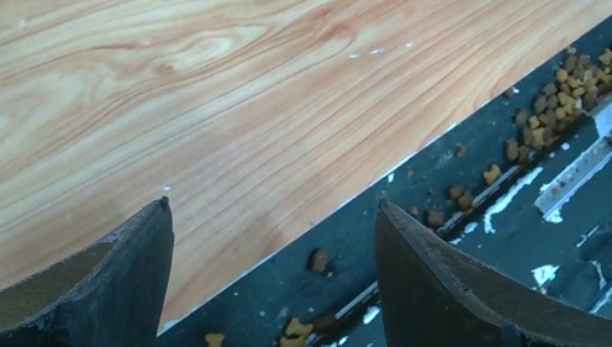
Of the point at <578, 4> and the point at <9, 103>, is the latter farther from the camera? Return a boolean.
Answer:
False
Of the point at <40, 279> and the point at <339, 156>, is the latter farther from the camera? Return a boolean.
Answer:
True
Of the point at <265, 136> and the point at <38, 231>, is the latter farther from the camera? Return a boolean.
Answer:
False
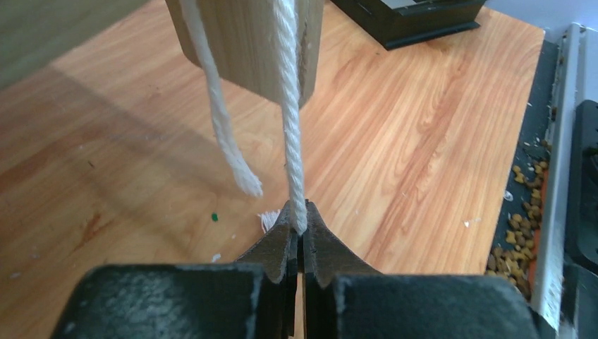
Of the point at <314, 141> and the point at <399, 40>, is the latter farther from the camera? Return a boolean.
Answer:
True
Of the point at <397, 45> and the point at <498, 128>, is the latter farther from the camera? Return a boolean.
Answer:
False
Of the point at <453, 256> and the point at <505, 73>, is the latter farther from the camera? Return a boolean.
Answer:
True
